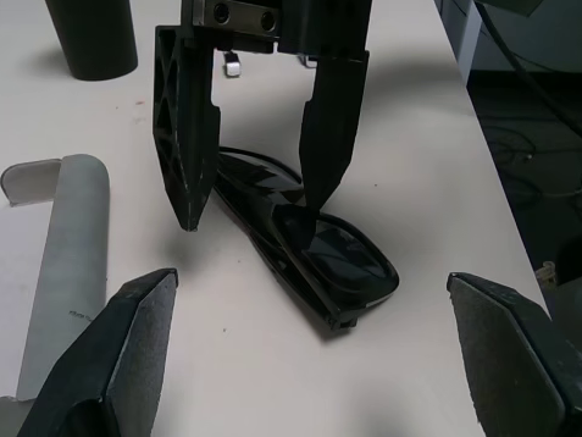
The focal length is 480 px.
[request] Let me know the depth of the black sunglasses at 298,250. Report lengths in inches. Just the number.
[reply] 8.0
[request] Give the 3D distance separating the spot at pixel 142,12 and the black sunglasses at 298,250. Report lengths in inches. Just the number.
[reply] 18.5
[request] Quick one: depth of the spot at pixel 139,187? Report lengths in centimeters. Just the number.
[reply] 26.9
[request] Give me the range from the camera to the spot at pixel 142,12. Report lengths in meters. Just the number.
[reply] 0.555
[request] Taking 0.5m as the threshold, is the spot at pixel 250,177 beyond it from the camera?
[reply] No
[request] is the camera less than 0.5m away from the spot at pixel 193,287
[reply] Yes
